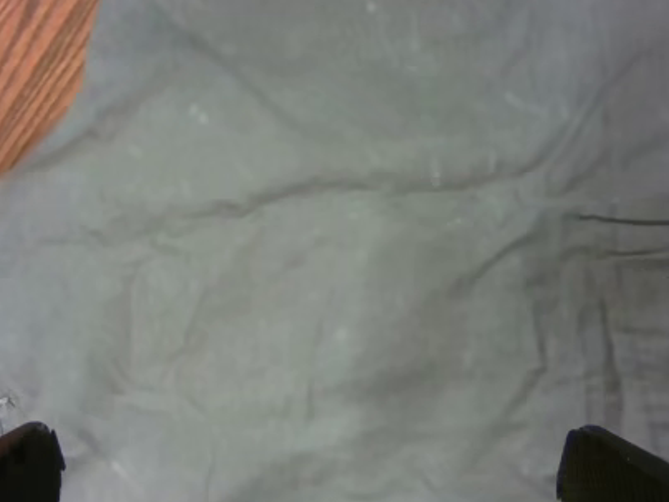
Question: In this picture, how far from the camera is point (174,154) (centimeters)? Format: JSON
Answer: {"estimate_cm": 26.6}

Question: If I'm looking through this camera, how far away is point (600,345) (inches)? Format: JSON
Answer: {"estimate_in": 8.3}

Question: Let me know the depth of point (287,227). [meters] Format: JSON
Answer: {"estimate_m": 0.251}

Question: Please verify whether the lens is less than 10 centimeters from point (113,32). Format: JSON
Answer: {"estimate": false}

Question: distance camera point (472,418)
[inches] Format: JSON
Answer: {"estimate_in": 9.3}

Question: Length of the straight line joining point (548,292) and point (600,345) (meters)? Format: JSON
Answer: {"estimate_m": 0.028}

